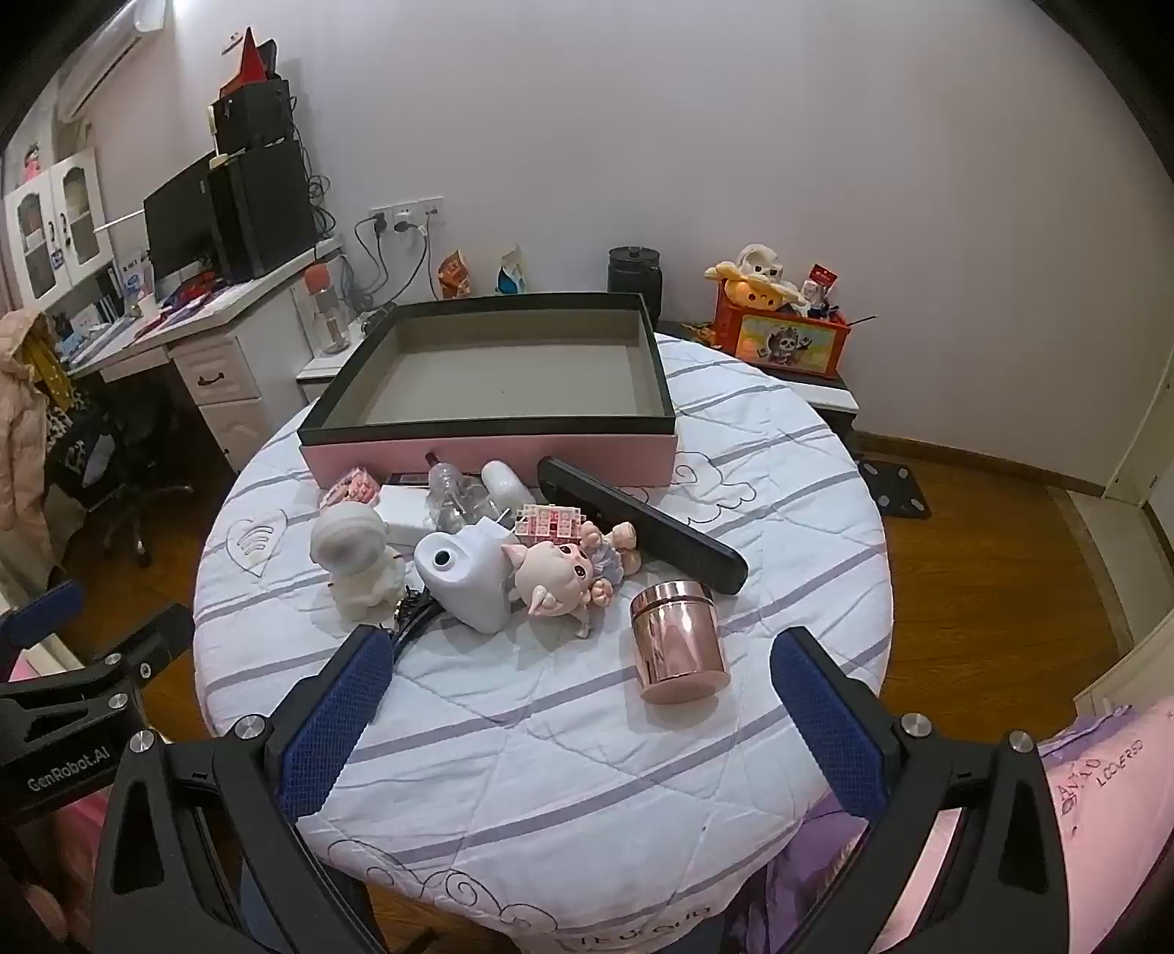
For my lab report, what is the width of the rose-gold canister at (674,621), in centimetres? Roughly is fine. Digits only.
4
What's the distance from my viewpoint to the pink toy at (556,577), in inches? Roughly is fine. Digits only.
9
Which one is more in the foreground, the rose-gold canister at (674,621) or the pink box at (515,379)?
rose-gold canister
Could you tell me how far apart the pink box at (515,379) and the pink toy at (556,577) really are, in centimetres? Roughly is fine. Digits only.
26
